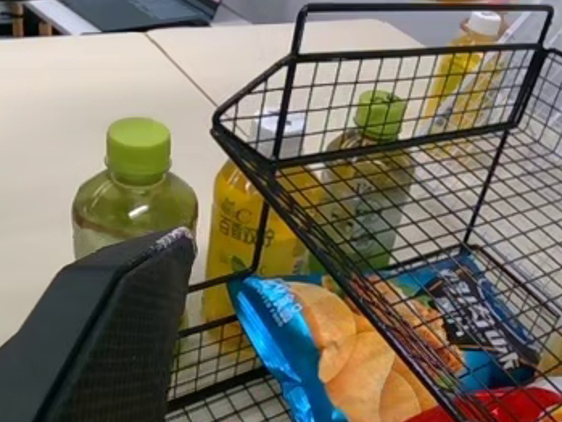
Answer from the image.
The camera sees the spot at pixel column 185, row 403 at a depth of 39.1cm.
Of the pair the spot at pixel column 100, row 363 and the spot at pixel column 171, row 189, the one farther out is the spot at pixel column 171, row 189.
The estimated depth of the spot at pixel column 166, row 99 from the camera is 68.4cm.
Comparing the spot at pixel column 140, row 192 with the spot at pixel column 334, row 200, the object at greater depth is the spot at pixel column 334, row 200.
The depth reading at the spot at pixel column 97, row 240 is 32.0cm.
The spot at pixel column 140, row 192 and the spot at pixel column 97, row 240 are 3.1cm apart.
